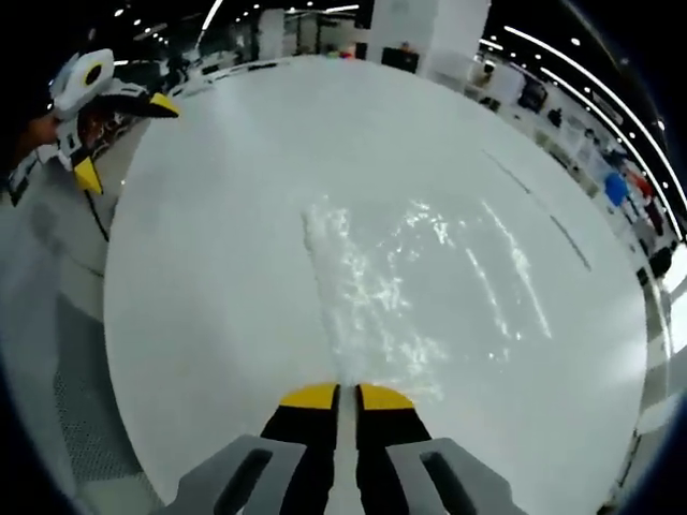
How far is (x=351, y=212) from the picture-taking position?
192 millimetres

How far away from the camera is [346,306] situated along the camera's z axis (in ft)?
0.488

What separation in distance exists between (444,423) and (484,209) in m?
0.226

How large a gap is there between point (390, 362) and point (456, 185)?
22.3 cm

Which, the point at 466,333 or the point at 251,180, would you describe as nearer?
the point at 466,333

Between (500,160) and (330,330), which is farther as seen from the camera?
(500,160)

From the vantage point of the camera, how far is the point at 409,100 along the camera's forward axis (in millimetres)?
426

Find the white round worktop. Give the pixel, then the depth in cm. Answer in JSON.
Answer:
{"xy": [214, 267], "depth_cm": 15.2}

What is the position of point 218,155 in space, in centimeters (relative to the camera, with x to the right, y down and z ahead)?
(-16.2, -15.2, 23.0)

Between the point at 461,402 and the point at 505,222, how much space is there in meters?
0.210

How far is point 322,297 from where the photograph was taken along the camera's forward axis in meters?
0.150

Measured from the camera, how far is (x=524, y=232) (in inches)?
8.52

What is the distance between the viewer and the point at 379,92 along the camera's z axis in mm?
429

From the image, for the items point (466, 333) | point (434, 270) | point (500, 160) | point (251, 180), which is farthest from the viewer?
point (500, 160)

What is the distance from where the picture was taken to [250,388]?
0.115 meters

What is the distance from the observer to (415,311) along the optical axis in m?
0.151

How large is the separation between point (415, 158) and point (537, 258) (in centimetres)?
19.8

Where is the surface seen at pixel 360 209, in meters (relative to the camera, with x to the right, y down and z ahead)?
(0.014, -0.056, 0.195)
